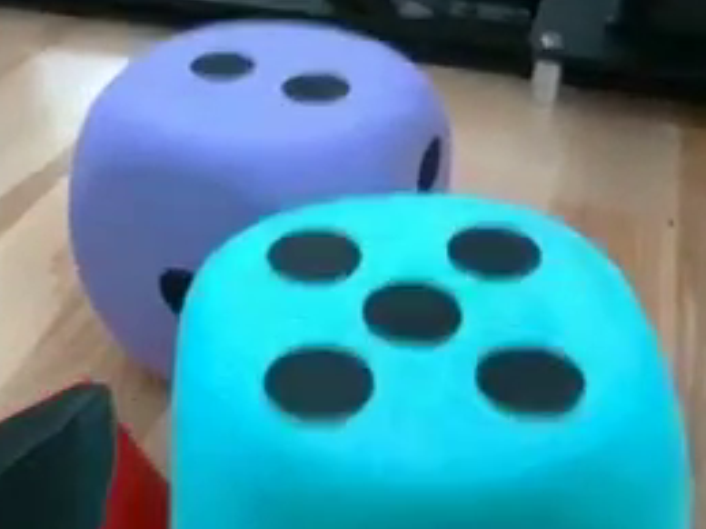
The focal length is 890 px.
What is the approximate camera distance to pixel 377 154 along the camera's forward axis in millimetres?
213

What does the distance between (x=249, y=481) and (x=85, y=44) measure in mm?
356

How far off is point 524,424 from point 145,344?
0.13 metres

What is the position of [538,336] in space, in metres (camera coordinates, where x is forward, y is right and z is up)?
(0.144, 0.030, -0.012)

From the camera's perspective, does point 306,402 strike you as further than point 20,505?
Yes

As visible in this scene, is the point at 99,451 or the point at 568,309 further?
the point at 568,309

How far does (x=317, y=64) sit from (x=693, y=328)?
13.9 centimetres

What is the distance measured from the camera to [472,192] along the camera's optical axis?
12.98 inches

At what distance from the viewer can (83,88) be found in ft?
1.29

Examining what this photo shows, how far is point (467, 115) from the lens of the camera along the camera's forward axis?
0.38m

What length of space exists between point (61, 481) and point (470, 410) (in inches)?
2.47

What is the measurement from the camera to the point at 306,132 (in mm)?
206

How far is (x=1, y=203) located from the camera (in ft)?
1.05

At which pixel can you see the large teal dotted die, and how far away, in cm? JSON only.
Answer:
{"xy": [412, 459], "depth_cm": 12.5}

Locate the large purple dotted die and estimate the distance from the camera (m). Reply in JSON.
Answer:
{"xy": [252, 162], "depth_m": 0.201}

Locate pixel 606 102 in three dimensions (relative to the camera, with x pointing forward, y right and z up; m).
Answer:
(0.392, 0.112, 0.072)

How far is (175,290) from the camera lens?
0.722 feet

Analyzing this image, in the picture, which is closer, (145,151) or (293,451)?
(293,451)

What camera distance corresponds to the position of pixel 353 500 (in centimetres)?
12.4
